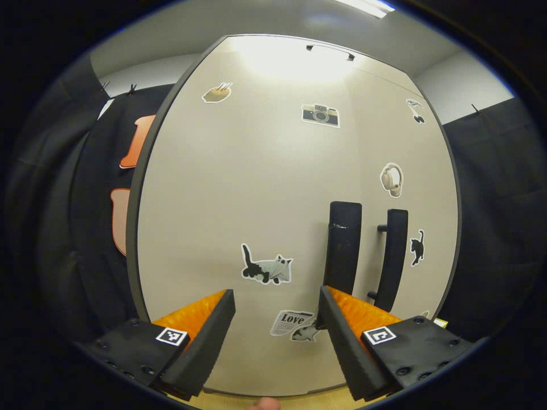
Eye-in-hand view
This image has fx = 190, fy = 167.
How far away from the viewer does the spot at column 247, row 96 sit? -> 0.198m, roughly.
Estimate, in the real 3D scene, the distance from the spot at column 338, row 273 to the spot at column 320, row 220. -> Roughly 0.065m.
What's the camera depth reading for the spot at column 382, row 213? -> About 0.188m.
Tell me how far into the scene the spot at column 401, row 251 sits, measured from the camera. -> About 0.147m from the camera.
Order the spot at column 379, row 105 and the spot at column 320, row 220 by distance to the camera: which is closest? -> the spot at column 320, row 220
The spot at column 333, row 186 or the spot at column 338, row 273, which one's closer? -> The spot at column 338, row 273 is closest.
